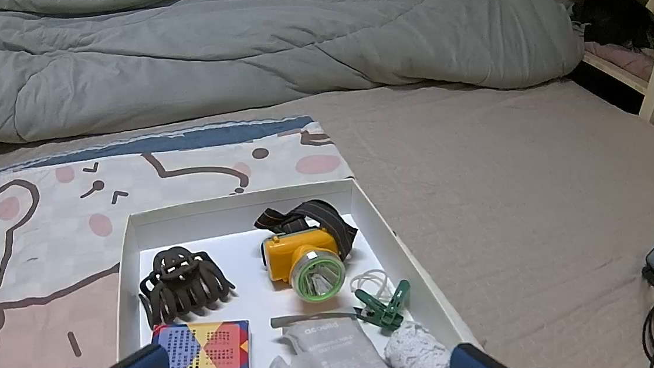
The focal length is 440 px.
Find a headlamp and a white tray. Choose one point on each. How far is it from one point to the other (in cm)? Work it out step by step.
Headlamp: pixel (304, 258), depth ≈ 37.7 cm
White tray: pixel (128, 279), depth ≈ 40.0 cm
Offset in the image plane ≈ 17.4 cm
Depth offset = 40.0 − 37.7 = 2.3 cm
Straight-line distance = √(offset in the image plane² + depth offset²) = √(17.4² + 2.3²) = 17.6 cm
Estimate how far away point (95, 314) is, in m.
0.397
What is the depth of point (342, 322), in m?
0.375
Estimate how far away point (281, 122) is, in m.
0.732
